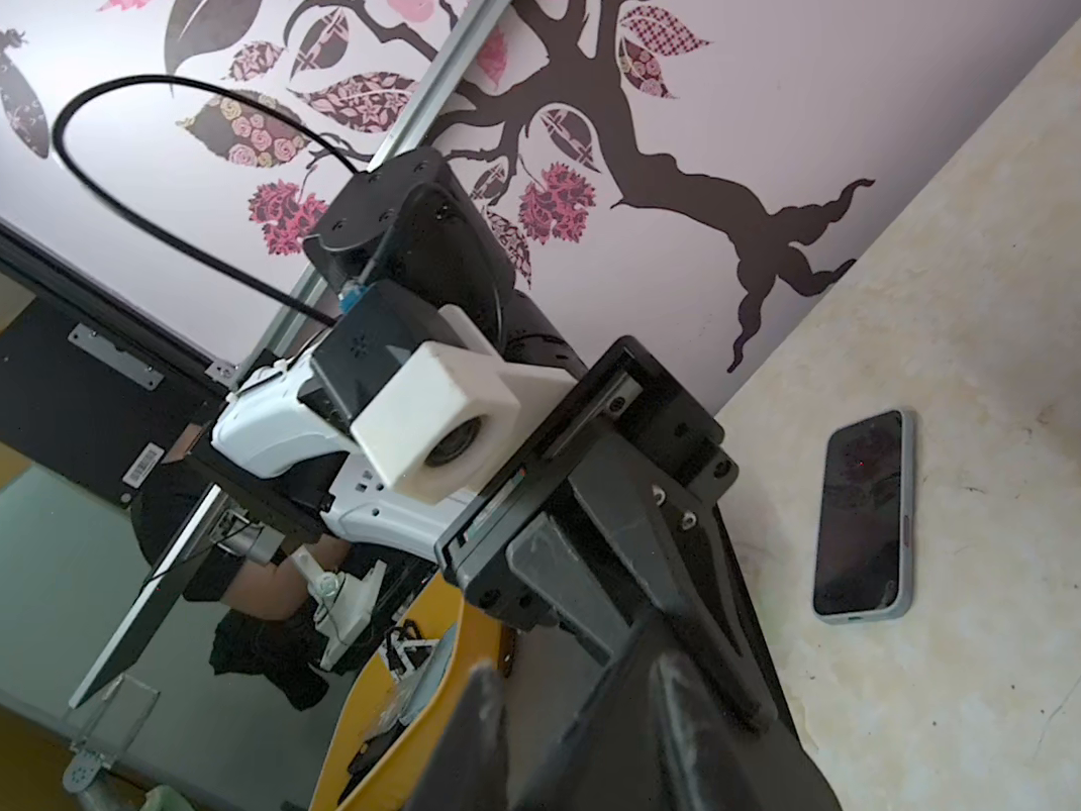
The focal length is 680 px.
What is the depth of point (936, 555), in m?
0.434
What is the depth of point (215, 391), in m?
0.771
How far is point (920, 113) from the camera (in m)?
0.716
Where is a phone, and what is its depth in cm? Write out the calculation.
Position in the image: (864, 554)
Edge pixels: (862, 619), (865, 419)
Apparent size = sqrt((865 - 862)^2 + (619 - 419)^2) = 200 px
Real size ≈ 14.5 cm
Distance = focal length * real size / apparent size = 680 * 14.5 / 200 = 49.3 cm
